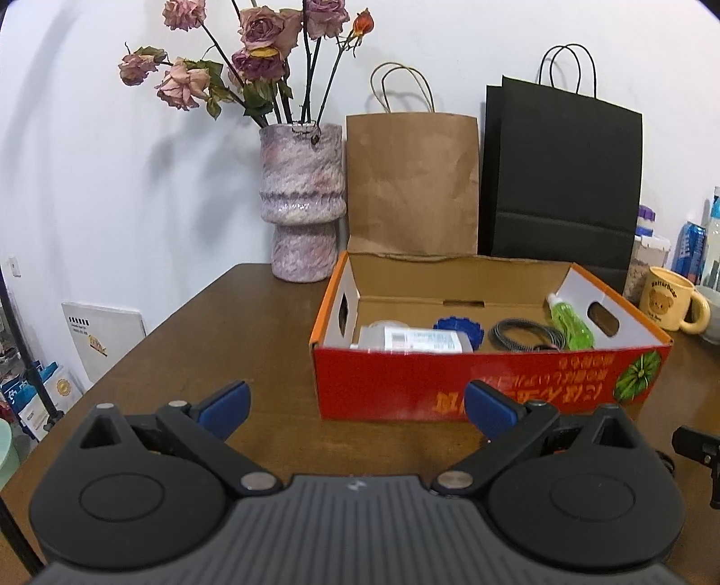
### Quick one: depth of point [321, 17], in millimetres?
287

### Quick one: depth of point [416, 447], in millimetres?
226

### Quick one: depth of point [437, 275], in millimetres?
432

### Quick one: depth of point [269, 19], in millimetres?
268

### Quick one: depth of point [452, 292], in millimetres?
440

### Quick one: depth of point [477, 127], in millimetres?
443

